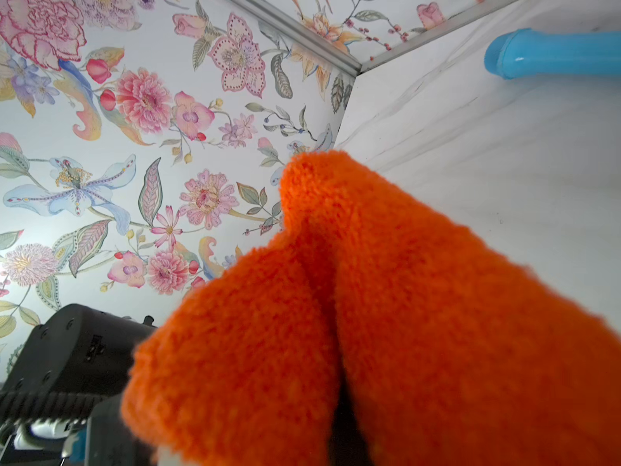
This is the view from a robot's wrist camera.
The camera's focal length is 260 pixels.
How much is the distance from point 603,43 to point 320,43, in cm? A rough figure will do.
roughly 60 cm

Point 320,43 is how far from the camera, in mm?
Close to 687 mm.

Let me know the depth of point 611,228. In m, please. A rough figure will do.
Point 611,228 sits about 0.23 m away.

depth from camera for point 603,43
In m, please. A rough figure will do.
It's 0.23 m away.

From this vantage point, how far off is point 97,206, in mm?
619 mm from the camera.

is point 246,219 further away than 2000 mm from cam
No

